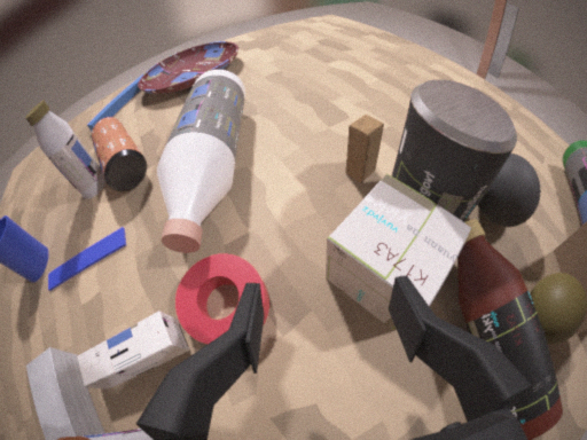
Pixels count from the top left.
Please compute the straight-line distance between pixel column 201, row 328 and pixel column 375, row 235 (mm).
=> 127
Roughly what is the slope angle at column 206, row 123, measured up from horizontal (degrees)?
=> 28
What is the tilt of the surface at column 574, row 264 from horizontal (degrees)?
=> 90
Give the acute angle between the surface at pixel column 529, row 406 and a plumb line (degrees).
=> 54
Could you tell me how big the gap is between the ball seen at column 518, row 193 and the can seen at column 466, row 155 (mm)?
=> 8
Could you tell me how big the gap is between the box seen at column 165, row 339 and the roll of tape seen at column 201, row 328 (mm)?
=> 8
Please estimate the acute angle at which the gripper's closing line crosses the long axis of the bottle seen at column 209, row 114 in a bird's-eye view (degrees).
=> 88
